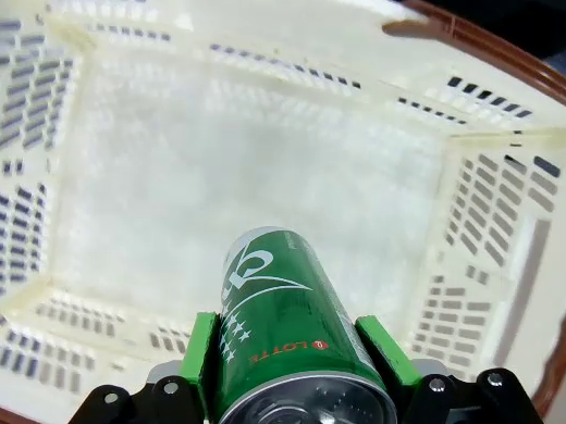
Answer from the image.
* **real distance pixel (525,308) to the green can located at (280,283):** 18.3 cm
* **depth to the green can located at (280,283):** 14.1 cm
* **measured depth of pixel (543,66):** 15.5 cm
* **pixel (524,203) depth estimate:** 24.5 cm
